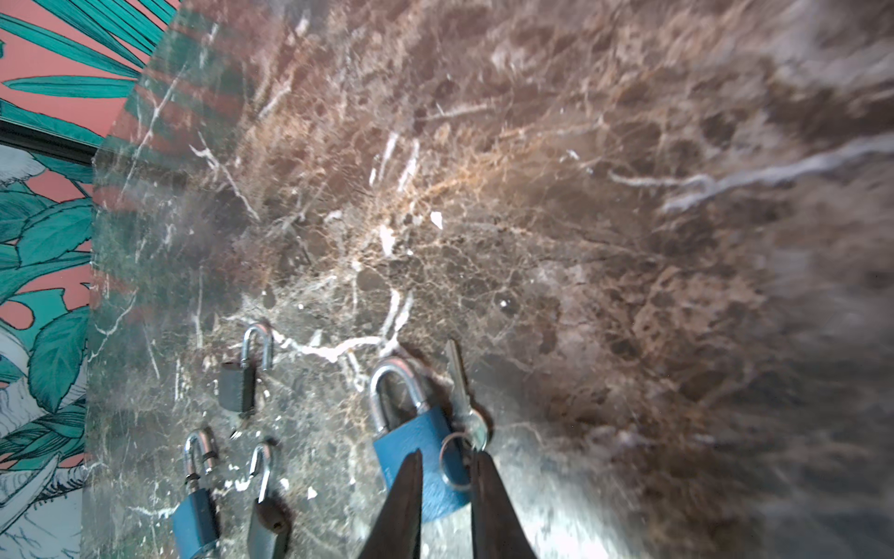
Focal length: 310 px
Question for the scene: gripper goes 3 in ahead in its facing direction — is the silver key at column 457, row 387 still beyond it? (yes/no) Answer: no
